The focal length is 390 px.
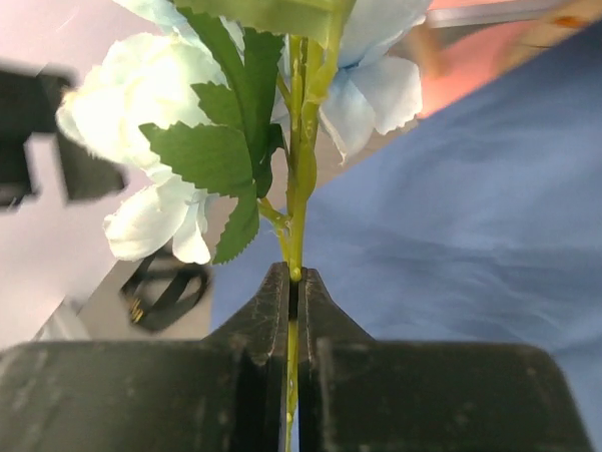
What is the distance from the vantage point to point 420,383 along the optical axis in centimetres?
3.2

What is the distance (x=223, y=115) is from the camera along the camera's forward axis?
0.09m

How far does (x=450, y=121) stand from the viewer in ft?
1.36

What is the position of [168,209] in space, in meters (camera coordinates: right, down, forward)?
(-0.037, -0.004, 0.109)

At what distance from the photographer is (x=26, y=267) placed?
706 millimetres

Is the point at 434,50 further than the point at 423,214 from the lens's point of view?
Yes

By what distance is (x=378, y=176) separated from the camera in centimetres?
46.5

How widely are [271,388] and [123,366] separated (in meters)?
0.02

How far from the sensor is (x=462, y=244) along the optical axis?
390mm

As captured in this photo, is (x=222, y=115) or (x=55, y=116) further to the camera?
(x=55, y=116)

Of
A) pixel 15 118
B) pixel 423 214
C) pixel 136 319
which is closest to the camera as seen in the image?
pixel 15 118

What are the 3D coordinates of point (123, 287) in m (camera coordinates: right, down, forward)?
(-0.295, 0.102, 0.649)

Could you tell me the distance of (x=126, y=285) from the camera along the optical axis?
0.65m

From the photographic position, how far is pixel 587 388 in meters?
0.28

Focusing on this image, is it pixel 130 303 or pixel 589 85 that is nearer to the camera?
pixel 589 85

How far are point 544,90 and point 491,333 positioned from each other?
22.9 centimetres

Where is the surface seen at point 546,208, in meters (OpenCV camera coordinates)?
(0.219, -0.015, 0.346)

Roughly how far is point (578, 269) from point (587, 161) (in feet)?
0.30

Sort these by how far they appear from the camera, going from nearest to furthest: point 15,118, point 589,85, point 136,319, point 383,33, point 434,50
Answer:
point 383,33
point 15,118
point 589,85
point 434,50
point 136,319

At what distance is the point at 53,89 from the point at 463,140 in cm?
36.7

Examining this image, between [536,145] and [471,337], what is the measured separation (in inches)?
7.20

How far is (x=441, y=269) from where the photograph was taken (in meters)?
0.39

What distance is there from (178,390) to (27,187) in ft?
1.03
